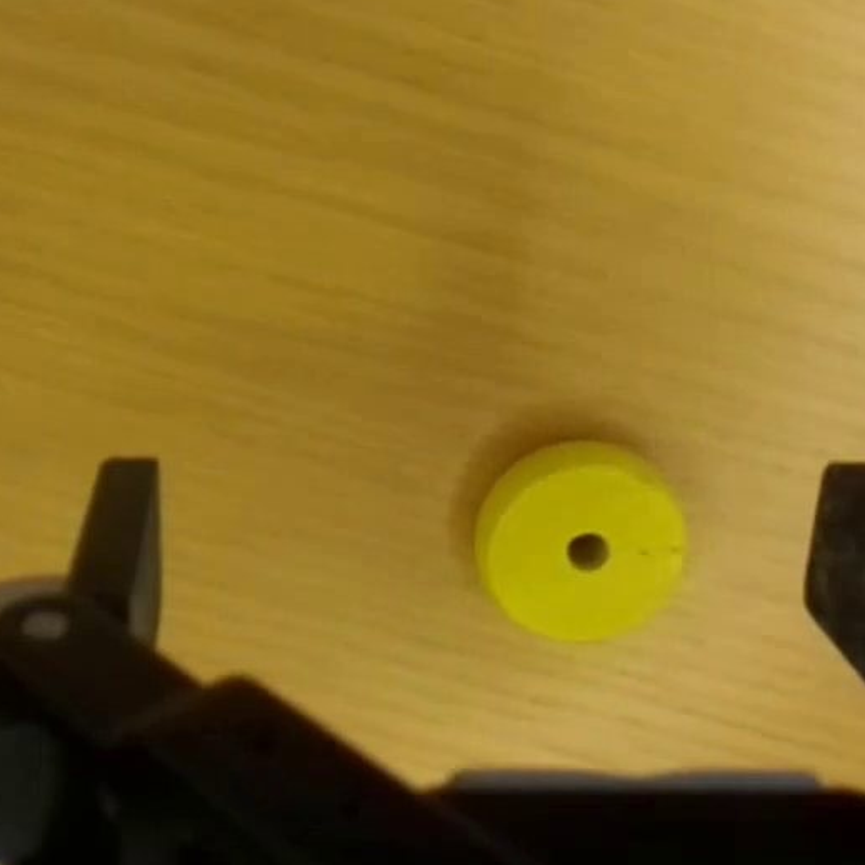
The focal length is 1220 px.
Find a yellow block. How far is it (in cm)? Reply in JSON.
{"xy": [574, 589], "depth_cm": 21.9}
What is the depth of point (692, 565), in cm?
23.0
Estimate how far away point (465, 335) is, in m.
0.215
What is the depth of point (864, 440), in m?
0.221
